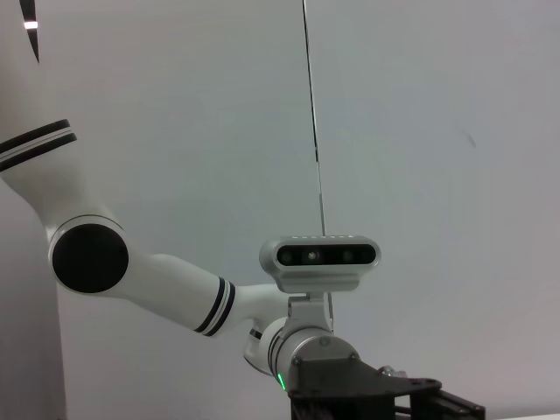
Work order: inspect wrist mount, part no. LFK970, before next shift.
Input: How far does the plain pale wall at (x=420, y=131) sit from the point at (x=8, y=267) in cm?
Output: 65.3 cm
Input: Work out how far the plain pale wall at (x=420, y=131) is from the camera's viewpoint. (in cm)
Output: 78.6 cm
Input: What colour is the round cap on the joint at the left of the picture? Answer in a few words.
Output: Black
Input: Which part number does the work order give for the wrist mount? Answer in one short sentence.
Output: The part number for the wrist mount is LFK970.
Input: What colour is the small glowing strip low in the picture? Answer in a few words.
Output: Bright green
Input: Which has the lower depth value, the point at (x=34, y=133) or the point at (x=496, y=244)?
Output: the point at (x=34, y=133)
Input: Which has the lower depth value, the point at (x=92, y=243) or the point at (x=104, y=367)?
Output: the point at (x=92, y=243)
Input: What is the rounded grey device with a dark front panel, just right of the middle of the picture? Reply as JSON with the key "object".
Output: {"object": "camera"}
